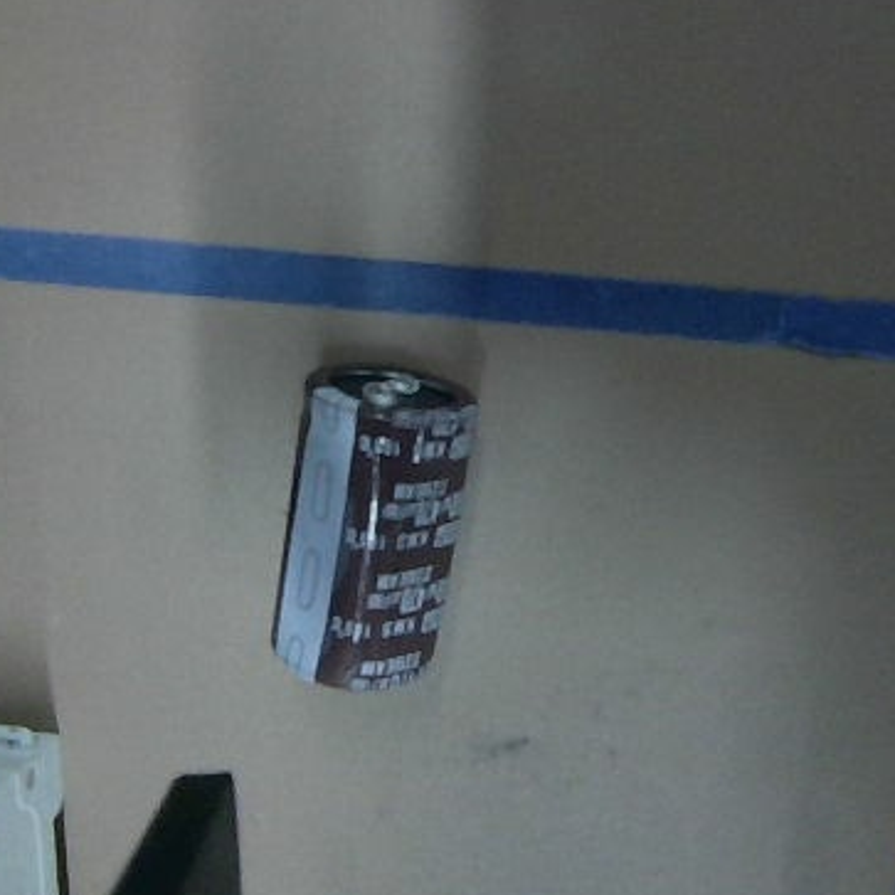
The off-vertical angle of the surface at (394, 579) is 56°.
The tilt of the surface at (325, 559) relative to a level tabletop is 22°.
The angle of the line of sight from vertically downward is 18°.
